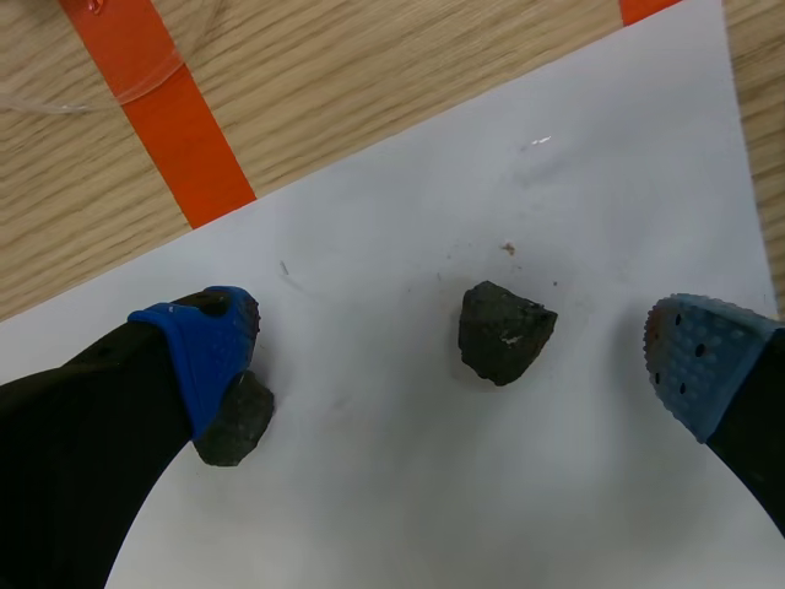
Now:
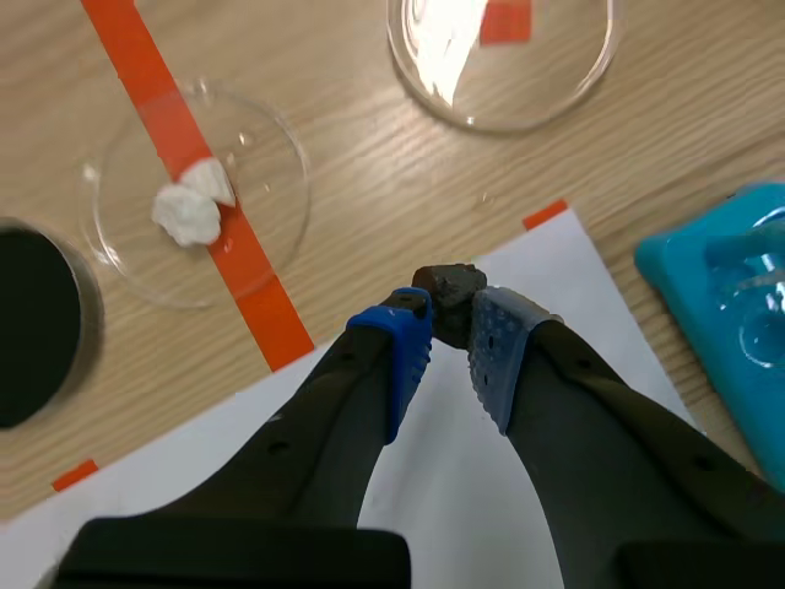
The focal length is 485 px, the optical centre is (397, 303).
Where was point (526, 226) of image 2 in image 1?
[625, 15]
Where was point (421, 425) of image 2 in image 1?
[408, 317]
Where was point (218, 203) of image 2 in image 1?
out of view
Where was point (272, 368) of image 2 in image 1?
[191, 222]
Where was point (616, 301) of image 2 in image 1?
[736, 163]
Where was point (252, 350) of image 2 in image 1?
[158, 190]
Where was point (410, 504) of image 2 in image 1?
[384, 411]
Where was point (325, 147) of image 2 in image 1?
out of view
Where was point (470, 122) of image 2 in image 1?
out of view
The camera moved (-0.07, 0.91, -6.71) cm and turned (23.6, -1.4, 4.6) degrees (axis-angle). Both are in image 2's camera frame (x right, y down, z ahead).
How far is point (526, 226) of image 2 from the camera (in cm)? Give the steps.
In image 1: (625, 15)
Lens distortion: small
Corrected for the turn = (625, 15) rotated by (-23.6, 1.4, -4.6) degrees = (593, 226)
Shift in x = 593 - 526 = 67 px
Pixels from centre = 593 - 397 = 196 px
Depth = (focal length * move right - pixels from centre * move ahead) / shift = (485 * (-0.07) - 196 * (-6.71)) / 67 = (-33.95 - (-1315.16)) / 67 = 1281.21 / 67 = 19.1 cm
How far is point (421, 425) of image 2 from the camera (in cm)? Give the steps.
In image 1: (408, 317)
Lens distortion: small
Corrected for the turn = (408, 317) rotated by (-23.6, 1.4, -4.6) degrees = (432, 530)
Shift in y = 530 - 425 = 105 px
Pixels from centre = 530 - 303 = 227 px
Depth = (focal length * move down - pixels from centre * move ahead) / shift = (485 * 0.91 - 227 * (-6.71)) / 105 = (441.35 - (-1523.17)) / 105 = 1964.52 / 105 = 18.7 cm
